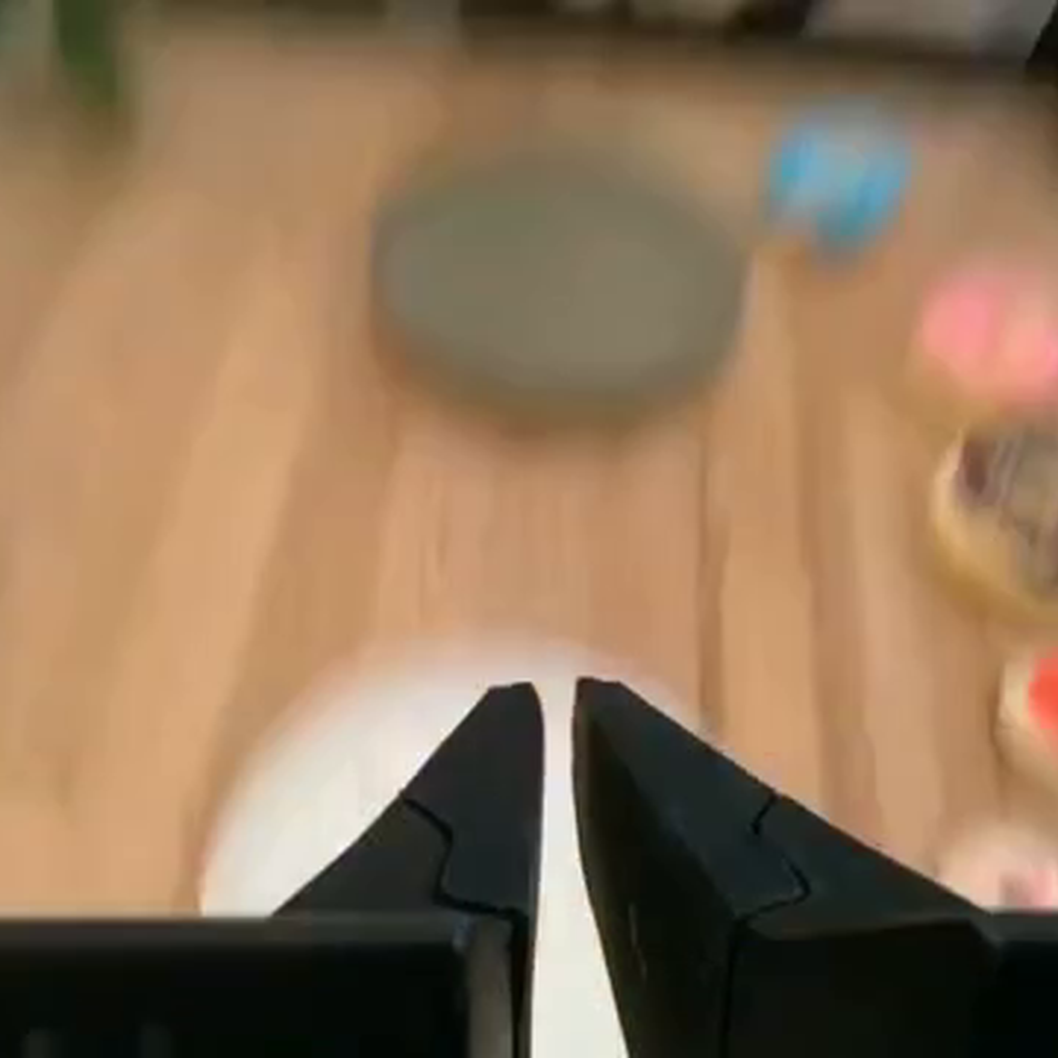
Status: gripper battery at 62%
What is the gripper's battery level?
62%
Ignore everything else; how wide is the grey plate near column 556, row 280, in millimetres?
189 millimeters, roughly.
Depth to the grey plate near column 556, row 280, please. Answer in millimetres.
The camera is 497 millimeters from the grey plate near column 556, row 280.
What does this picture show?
It shows a black gripper above a wooden surface with two large round objects and some small colourful items on the right.
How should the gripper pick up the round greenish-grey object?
Approach it slowly and grip it gently by its edge, keeping it level as it lifts.
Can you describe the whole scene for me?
A black two-finger gripper reaches over a wooden surface, with a round white object beneath it and a round greenish-grey object further ahead. Several small colourful items, including blue, pink and red ones, sit along the right side. The view is quite blurry beyond the gripper.
